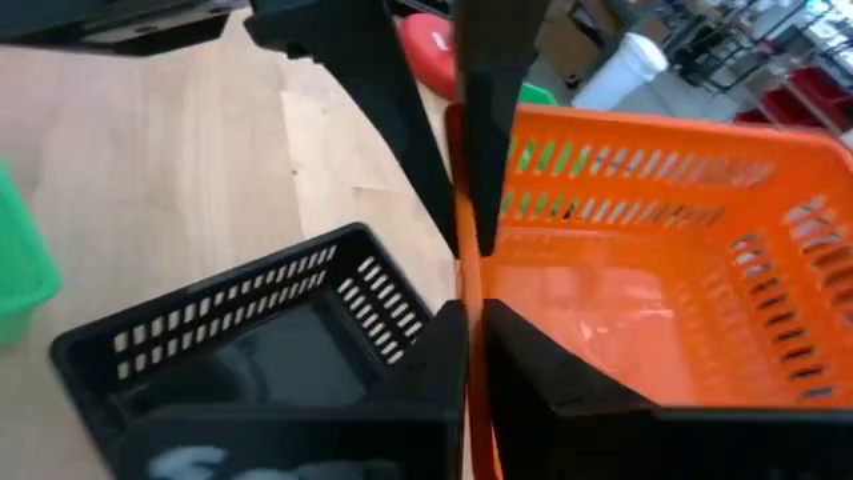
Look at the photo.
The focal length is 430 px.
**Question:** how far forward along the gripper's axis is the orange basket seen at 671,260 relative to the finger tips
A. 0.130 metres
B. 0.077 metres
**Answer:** B

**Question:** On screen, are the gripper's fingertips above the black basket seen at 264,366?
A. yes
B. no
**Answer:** A

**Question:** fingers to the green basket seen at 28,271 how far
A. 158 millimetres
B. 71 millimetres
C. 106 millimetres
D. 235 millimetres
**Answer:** A

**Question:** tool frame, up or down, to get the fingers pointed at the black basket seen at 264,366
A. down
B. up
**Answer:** A

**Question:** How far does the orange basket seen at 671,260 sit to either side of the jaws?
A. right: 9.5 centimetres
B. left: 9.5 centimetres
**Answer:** A

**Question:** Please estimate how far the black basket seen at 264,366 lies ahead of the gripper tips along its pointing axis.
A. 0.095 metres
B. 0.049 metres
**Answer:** A

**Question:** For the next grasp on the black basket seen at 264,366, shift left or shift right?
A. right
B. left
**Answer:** B

